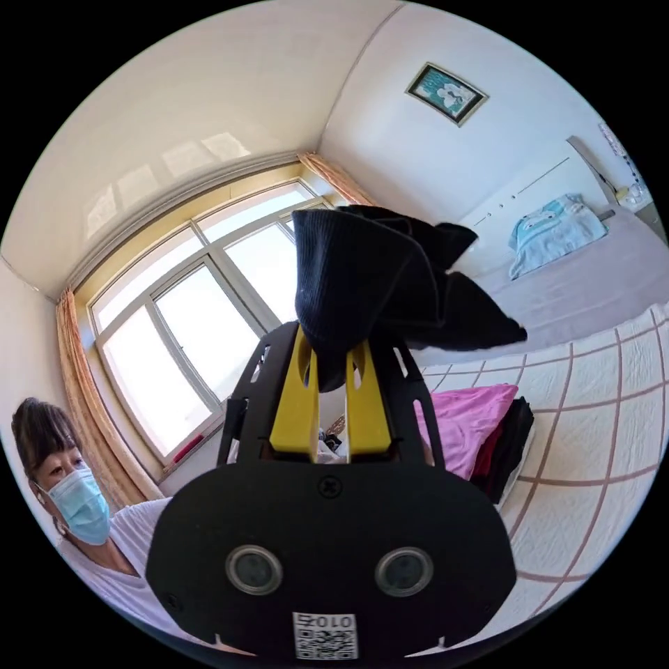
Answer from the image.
Identify whichever of pixel (381,168) and pixel (382,428) lies farther from the camera.
Answer: Comparing pixel (382,428) and pixel (381,168), the more distant object is pixel (381,168).
camera to pixel (246,235) distance pls
In m, please.
Answer: Seen from the camera, pixel (246,235) lies at a depth of 1.70 m.
I want the one farther from the camera, pixel (331,167) or pixel (488,466).
Answer: Looking at pixel (331,167) and pixel (488,466), the one further back is pixel (331,167).
Is pixel (467,189) or is pixel (331,168) the farther one from the camera?
Answer: Given pixel (467,189) and pixel (331,168), the farther one from the lens is pixel (331,168).
